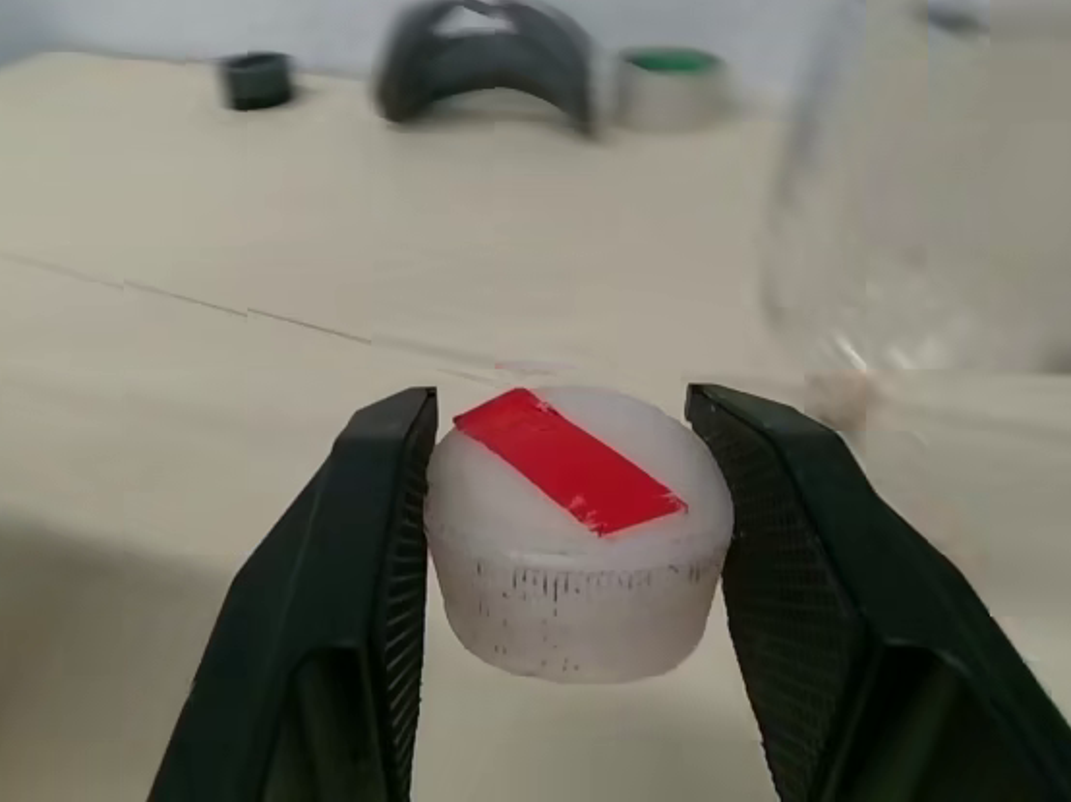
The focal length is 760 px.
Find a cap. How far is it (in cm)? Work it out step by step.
Location: (575, 528)
Edges: (430, 535), (729, 535)
Size in pixels = 729 − 430 = 299 px
True size ≈ 3.1 cm
Depth = focal length × true size / size in pixels = 760 × 3.1 / 299 = 7.9 cm
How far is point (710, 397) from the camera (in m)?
0.094
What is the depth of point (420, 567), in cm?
7.8
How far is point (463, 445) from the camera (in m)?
0.086
